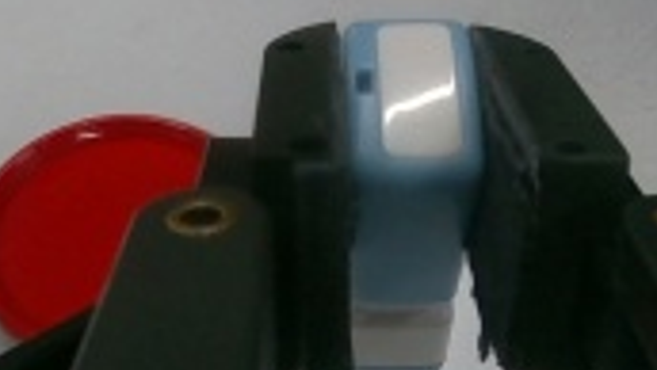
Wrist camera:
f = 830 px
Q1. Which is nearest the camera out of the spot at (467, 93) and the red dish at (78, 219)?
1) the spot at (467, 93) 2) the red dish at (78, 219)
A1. 1

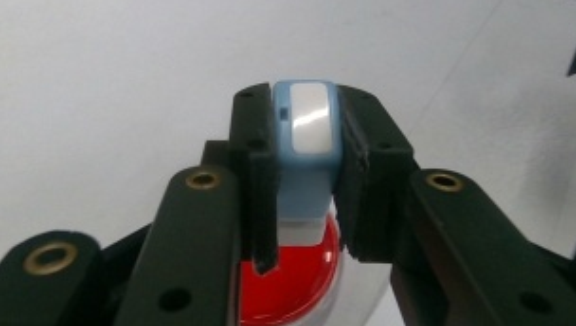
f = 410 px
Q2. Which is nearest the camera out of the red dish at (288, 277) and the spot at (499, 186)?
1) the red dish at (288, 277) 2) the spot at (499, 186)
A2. 1

